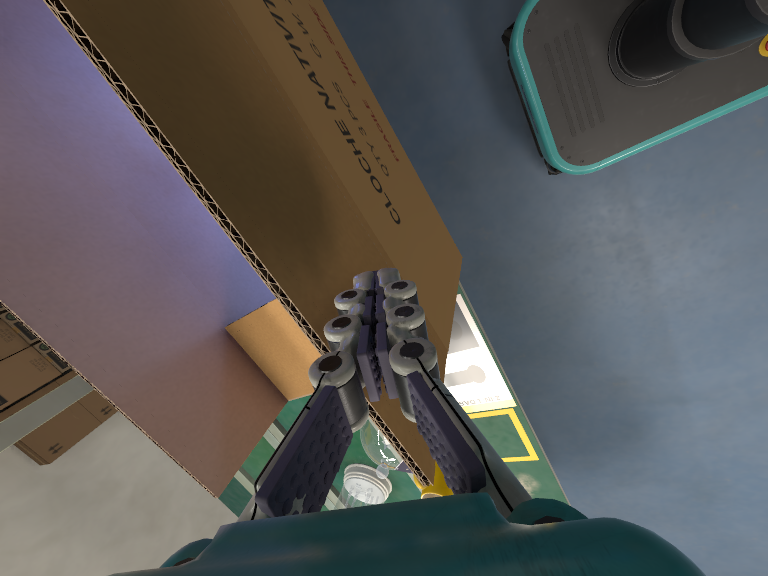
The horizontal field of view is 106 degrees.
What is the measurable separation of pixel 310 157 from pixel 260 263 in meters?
0.115

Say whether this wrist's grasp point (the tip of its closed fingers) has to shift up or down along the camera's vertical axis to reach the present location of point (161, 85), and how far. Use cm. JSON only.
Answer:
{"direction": "up", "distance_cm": 9.8}

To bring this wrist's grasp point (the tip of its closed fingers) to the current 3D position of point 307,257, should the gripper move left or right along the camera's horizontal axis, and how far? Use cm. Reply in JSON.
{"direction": "left", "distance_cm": 4.2}

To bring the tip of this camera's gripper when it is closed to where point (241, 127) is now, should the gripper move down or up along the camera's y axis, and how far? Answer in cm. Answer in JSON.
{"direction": "up", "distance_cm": 9.9}

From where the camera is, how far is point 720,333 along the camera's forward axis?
3.750 feet

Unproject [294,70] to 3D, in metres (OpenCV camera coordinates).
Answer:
(-0.078, -0.189, 0.254)

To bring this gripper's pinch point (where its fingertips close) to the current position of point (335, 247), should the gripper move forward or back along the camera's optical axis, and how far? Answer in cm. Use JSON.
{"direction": "forward", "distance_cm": 5.0}

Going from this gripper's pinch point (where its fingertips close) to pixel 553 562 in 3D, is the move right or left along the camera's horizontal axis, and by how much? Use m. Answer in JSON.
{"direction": "right", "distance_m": 0.021}

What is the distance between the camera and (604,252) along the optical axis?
112.7 cm

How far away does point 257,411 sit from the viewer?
1.213ft

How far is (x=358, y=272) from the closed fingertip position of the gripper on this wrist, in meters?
0.067

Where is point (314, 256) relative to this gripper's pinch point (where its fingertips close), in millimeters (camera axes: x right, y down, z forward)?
(-40, -26, 26)

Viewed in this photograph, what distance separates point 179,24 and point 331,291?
0.165 m

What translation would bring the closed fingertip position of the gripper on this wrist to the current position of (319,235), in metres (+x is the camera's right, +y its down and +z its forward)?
(-0.039, -0.041, 0.039)

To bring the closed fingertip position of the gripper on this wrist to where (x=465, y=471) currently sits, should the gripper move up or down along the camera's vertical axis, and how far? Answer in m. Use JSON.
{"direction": "down", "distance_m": 0.028}

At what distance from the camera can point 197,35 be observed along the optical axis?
0.166m

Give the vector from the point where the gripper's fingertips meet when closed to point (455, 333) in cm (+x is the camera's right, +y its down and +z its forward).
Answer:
(14.8, 8.6, 44.7)

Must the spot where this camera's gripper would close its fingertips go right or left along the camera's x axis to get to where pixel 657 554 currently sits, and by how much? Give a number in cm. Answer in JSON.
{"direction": "right", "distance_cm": 3.1}

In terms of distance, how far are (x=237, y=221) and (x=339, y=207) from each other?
3.99 inches

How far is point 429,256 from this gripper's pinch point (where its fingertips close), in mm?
230
